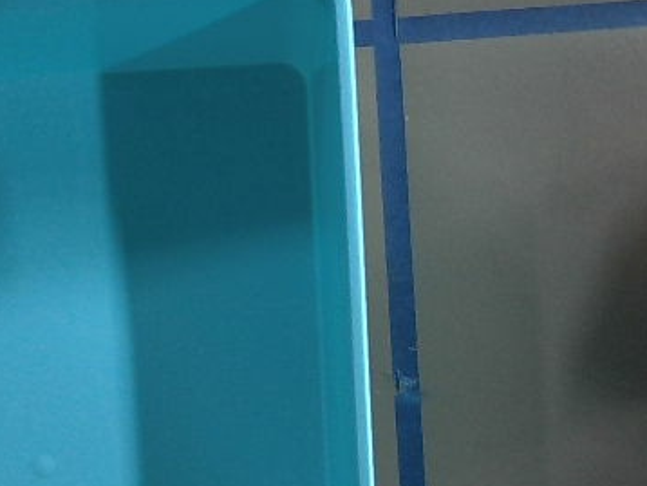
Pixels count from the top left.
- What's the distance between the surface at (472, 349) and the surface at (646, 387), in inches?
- About 2.7 inches, straight-line.
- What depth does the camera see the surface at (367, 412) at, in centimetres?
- The camera is 22.5 centimetres from the surface at (367, 412).
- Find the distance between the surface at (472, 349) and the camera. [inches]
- I'd say 13.0 inches.
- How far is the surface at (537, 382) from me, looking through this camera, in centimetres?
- Close to 33.2 centimetres.
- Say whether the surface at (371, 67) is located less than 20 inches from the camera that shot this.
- yes
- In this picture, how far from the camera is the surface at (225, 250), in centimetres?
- About 32.4 centimetres.
